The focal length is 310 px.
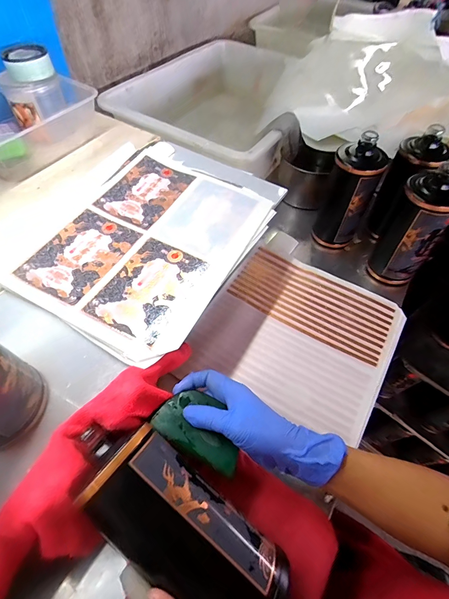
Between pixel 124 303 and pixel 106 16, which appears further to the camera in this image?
pixel 106 16

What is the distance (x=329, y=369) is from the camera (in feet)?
1.483

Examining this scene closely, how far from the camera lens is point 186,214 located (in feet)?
1.456

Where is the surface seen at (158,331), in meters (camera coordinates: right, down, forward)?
(-0.073, 0.035, 0.339)

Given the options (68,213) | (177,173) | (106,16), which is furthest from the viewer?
(106,16)

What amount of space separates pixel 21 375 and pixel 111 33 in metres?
0.707

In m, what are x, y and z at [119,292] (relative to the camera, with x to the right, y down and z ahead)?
(-0.125, -0.008, 0.366)

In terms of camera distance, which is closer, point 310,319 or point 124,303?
point 124,303

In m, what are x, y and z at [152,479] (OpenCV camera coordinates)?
(-0.055, 0.137, 0.236)

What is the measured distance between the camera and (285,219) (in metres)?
0.662

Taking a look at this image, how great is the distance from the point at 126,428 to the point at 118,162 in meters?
0.413

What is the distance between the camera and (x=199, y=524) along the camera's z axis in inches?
9.15

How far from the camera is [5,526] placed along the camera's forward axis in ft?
0.770

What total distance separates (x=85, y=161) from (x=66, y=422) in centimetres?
41.1

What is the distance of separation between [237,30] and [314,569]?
1.380 metres

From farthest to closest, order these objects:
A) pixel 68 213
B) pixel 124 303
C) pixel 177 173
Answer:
pixel 177 173 → pixel 68 213 → pixel 124 303

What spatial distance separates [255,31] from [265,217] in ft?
3.148

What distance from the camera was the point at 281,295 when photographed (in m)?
0.528

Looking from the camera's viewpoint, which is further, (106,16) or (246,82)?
(246,82)

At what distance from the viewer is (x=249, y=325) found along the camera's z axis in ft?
1.628

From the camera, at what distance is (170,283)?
37.6 cm

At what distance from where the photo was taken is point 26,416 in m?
0.271
